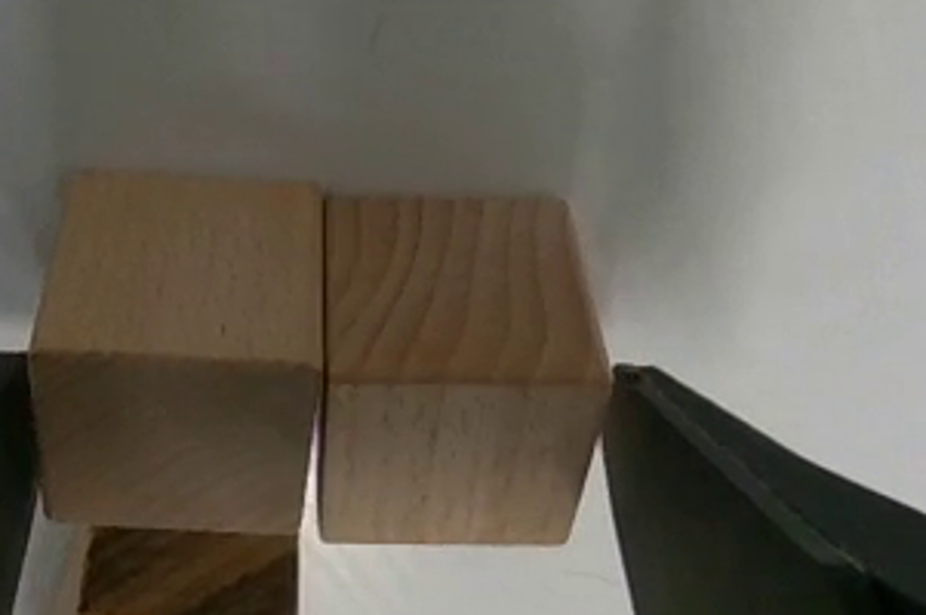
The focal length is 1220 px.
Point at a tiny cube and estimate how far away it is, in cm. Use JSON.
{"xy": [469, 361], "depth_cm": 12.6}
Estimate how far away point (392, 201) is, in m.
0.144
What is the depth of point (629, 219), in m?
0.148
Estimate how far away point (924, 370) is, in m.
0.167
